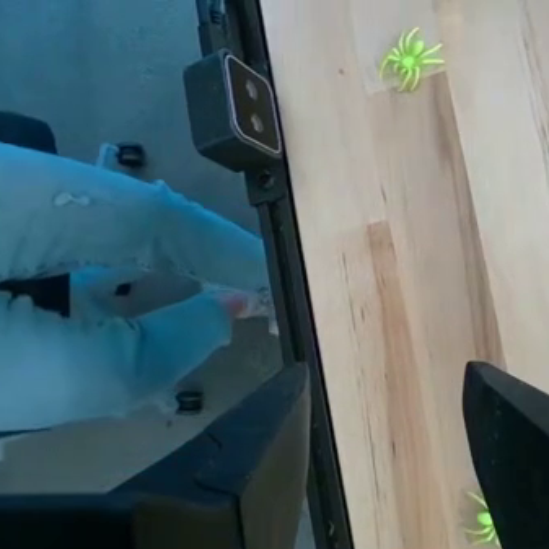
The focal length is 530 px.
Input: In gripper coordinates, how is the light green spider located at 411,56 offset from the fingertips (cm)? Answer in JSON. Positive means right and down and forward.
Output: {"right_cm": 2.5, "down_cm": -7.4, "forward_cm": 21.0}
